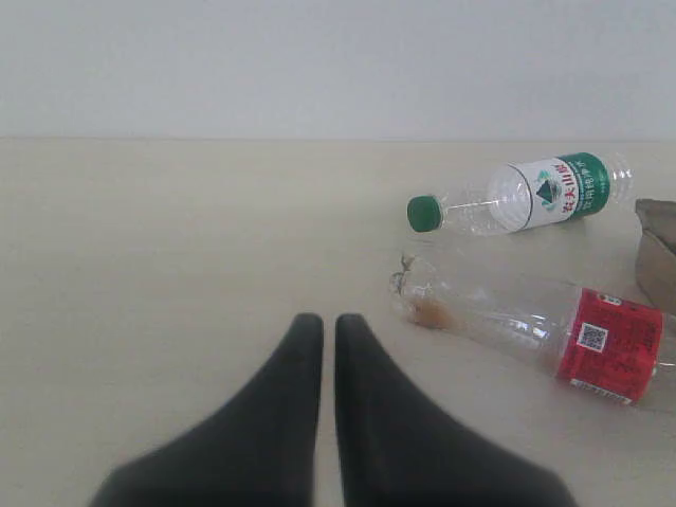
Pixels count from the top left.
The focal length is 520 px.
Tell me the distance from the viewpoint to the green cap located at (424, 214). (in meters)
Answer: 0.467m
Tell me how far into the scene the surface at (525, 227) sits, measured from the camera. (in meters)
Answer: 0.492m
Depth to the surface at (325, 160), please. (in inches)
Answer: 25.0in
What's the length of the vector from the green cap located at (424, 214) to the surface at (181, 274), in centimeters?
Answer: 22.0cm
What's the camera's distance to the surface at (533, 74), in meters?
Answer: 0.621m
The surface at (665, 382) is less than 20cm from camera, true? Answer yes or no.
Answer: No
